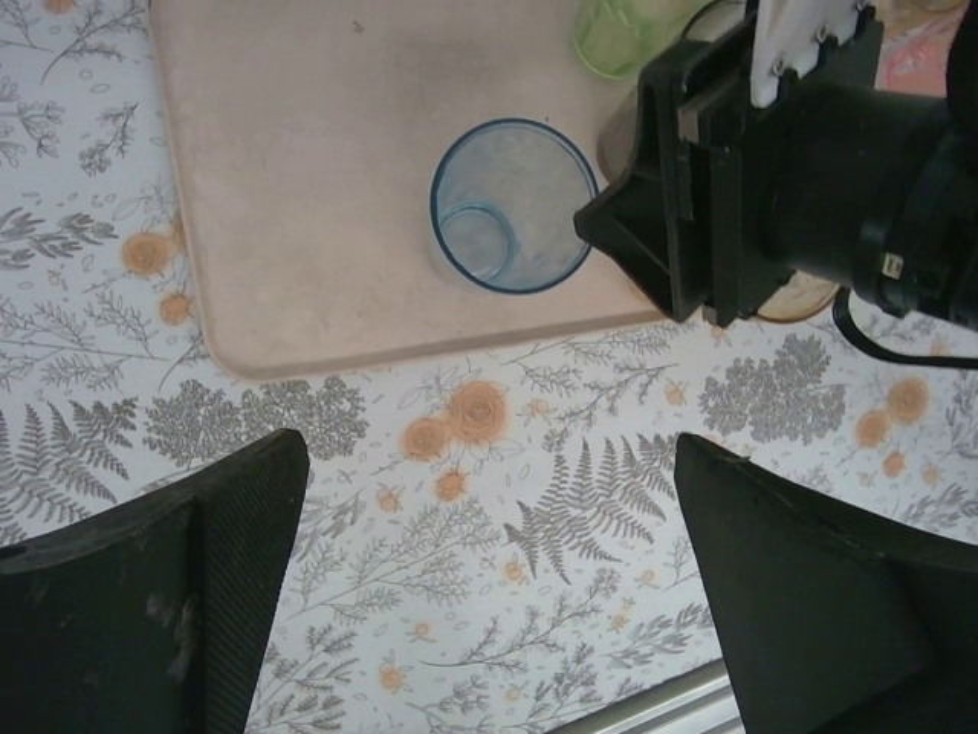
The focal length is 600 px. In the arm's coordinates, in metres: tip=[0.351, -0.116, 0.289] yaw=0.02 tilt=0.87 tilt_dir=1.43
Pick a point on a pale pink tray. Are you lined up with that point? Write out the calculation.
Pale pink tray: pixel (317, 110)
Spot straight below the gripper: (419, 388)
Error right in the image ≈ -0.070 m
Error up in the image ≈ 0.186 m
Image right, in the arm's axes = (cos(yaw), sin(yaw)) = (cos(0.02), sin(0.02)) = (1.000, 0.020)
Image up, in the arm's axes = (-sin(yaw), cos(yaw)) = (-0.020, 1.000)
Move = error right × image right + error up × image up = -0.070 × (1.000, 0.020) + 0.186 × (-0.020, 1.000) = (-0.074, 0.185) m
Goal = tip + move = (0.351, -0.116) + (-0.074, 0.185) = (0.277, 0.069) m
Length of the move = √((-0.074)² + 0.185²) = 0.199 m
Lined up (within 0.02 m)? 0.199 ≥ 0.02, so no
